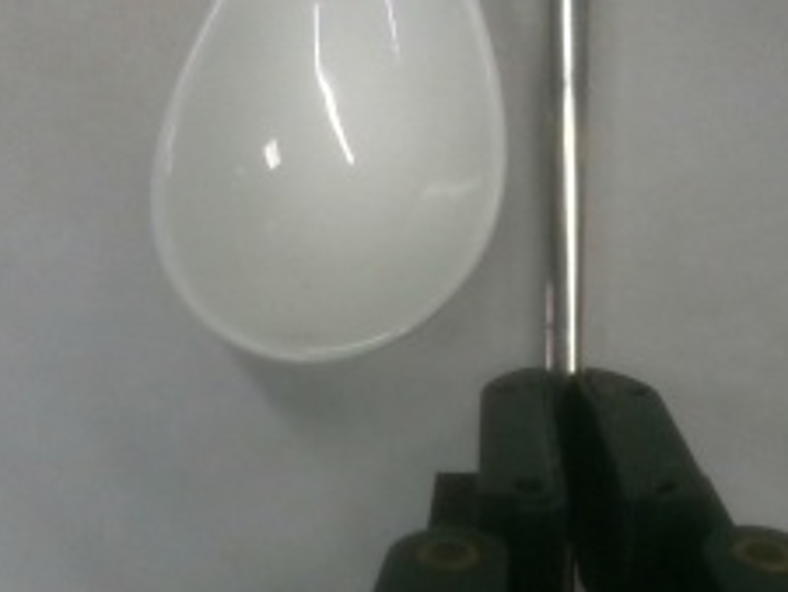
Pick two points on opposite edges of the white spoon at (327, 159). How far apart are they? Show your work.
True span: about 4.5 cm
Edges: (155, 159), (502, 159)
Span in the image = 502 - 155 = 347 px
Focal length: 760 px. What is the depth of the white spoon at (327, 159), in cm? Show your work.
Depth = focal length * true span / span in the image = 760 * 4.5 / 347 = 9.9 cm
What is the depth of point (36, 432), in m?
0.113
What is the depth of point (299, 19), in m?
0.105
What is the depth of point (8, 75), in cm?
10.8
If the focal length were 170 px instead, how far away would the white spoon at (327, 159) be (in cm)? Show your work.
Depth = focal length * true span / span in the image = 170 * 4.5 / 347 = 2.2 cm
